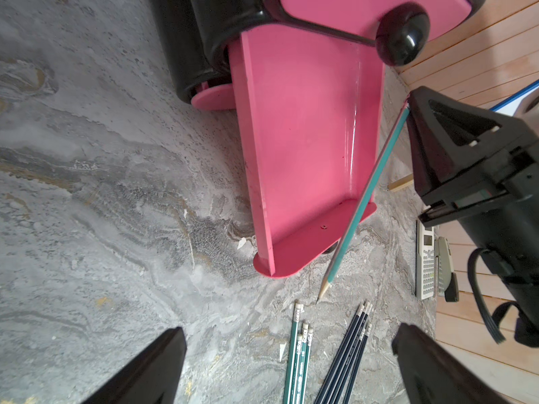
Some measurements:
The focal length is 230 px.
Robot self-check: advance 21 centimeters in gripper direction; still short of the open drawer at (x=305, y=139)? no
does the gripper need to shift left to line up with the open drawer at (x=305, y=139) no
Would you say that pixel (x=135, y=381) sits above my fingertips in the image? no
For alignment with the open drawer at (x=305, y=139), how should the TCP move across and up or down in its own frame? right by 1.4 centimeters; up by 4.3 centimeters
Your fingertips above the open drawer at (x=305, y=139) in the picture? no
